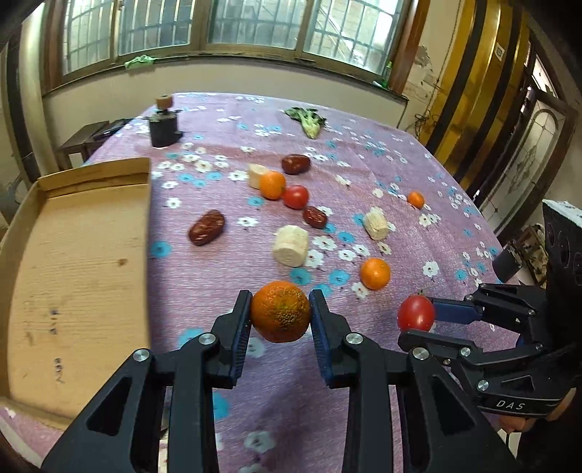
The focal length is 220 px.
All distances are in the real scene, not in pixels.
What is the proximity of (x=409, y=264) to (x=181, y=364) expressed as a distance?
280 mm

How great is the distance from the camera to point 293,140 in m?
0.424

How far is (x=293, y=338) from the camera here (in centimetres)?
10.6

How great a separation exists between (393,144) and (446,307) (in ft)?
1.921

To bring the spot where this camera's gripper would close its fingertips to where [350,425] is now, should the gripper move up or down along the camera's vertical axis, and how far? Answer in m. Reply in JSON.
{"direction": "down", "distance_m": 0.020}

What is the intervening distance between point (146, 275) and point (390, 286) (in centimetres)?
25.5

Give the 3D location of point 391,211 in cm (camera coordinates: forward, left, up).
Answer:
(31.2, -17.2, 4.1)

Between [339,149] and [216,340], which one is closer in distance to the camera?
[216,340]

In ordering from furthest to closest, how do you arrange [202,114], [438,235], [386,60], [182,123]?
[386,60] → [202,114] → [182,123] → [438,235]

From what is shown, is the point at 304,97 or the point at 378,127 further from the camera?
the point at 304,97

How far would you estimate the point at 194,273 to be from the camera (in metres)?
0.200

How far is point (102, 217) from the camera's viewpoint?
20.9 cm

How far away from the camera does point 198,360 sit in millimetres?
66

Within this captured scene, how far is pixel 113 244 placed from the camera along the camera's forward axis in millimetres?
193

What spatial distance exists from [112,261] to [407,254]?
1.163 feet

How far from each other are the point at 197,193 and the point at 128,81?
1.433 metres

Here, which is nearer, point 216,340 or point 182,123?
point 216,340

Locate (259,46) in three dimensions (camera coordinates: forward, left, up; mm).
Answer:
(1000, 128, 1188)

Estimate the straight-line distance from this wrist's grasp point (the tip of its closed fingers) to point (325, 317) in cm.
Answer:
4.2

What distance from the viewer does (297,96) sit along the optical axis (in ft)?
3.820

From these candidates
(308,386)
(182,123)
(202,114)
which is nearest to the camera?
(308,386)

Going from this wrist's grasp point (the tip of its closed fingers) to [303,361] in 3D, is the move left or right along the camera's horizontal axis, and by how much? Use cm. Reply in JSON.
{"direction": "right", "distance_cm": 1.9}

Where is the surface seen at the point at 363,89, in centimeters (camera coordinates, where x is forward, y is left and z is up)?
(111.7, -52.7, 94.3)

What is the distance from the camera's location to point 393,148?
1.773 ft

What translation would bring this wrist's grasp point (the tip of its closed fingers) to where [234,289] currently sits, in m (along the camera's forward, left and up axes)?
(0.066, 0.041, -0.011)

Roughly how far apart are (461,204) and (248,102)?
25.78 inches

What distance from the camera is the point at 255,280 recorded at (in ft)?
0.679
